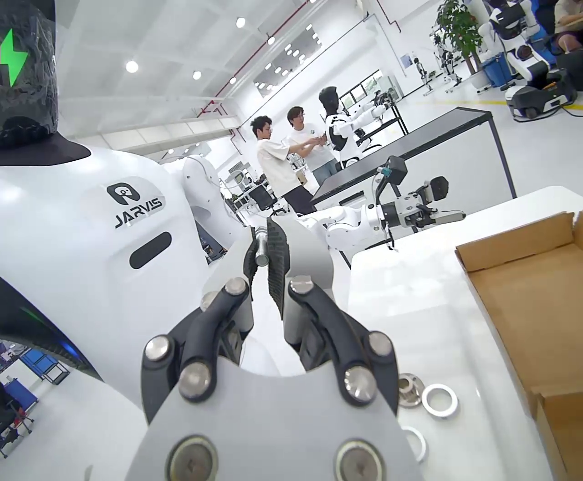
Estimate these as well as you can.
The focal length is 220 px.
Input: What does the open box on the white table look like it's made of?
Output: It looks like brown cardboard.
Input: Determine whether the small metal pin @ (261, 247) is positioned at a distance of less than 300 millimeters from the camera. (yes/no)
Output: yes
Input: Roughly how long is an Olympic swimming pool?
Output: 50 metres
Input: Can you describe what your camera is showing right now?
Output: My gripper is in the foreground beside a white robot body, with a white table holding an open box and some small round parts, and people and more robots in a bright workspace behind.
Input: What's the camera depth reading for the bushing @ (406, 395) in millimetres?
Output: 335 millimeters
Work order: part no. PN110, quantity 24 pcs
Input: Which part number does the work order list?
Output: PN110
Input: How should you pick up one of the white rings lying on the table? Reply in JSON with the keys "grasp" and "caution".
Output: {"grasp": "close the fingertips gently across the ring's outer edge", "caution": "avoid squeezing hard or pressing down into the table"}
